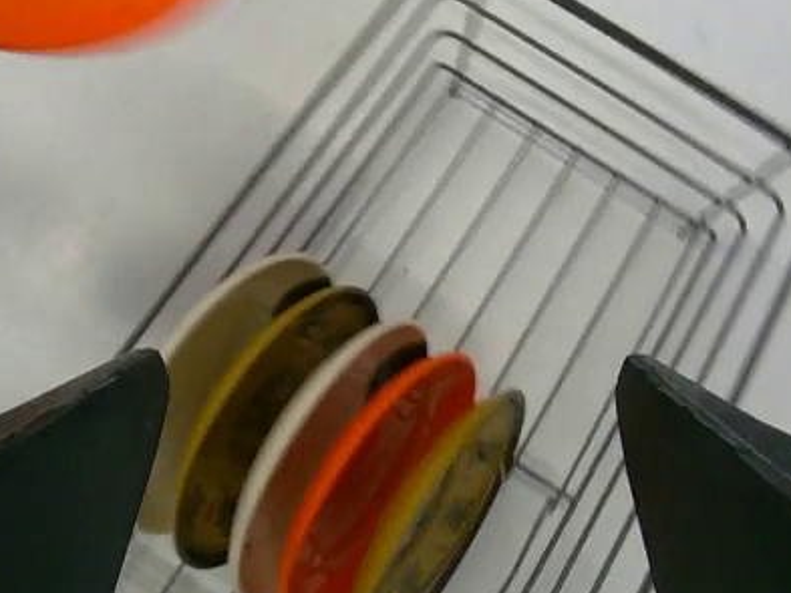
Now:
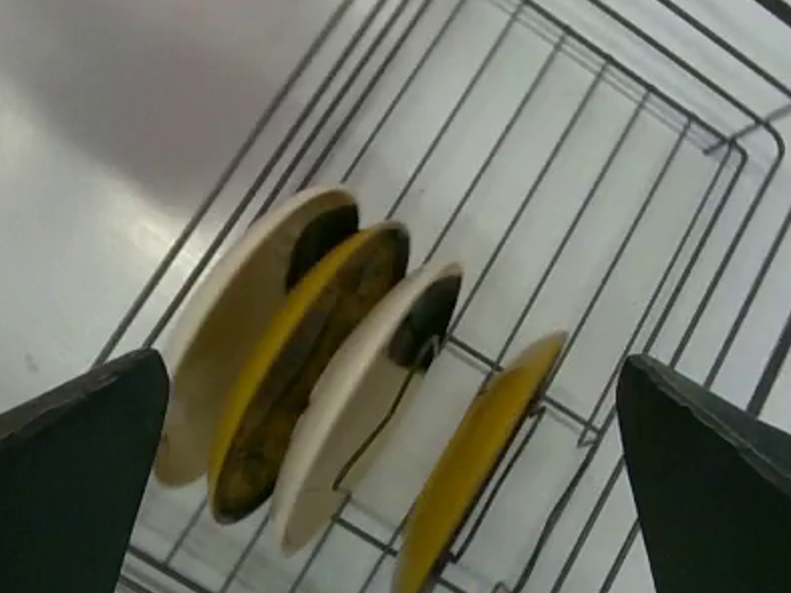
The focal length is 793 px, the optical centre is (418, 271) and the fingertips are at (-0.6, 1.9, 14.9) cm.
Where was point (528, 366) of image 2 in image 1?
[483, 405]
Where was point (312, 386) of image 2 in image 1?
[274, 424]
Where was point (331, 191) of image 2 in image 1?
[293, 262]
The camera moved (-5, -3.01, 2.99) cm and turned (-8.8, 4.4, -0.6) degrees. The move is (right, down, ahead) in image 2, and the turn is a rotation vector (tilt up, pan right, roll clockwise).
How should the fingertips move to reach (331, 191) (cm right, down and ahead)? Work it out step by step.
Same point in image 1: (293, 262)
Lens distortion: small
Without the rotation = (293, 262) rotated by (8.8, -4.4, 0.6) degrees = (228, 136)
Parallax in x = 228 − 331 = -103 px
Pixels from centre = 228 − 418 = -190 px
Depth = (focal length × move right − pixels from centre × move ahead) ÷ parallax = (793 × (-5) − (-190) × 2.99) ÷ (-103) = (-3965 − (-568.1)) ÷ (-103) = -3396.9 ÷ (-103) = 33.0 cm
Right of the camera = (x − centre x) × depth ÷ focal length = (331 − 418) × 33.0 ÷ 793 = -3.6 cm
Down from the camera = (y − centre y) × depth ÷ focal length = (191 − 271) × 33.0 ÷ 793 = -3.3 cm
From the fingertips = (right, down, depth) − fingertips = (-3.6, -3.3, 33.0) − (-0.6, 1.9, 14.9) = (-3.0, -5.2, 18.1) cm
Would closing now pinch that exact spot? no
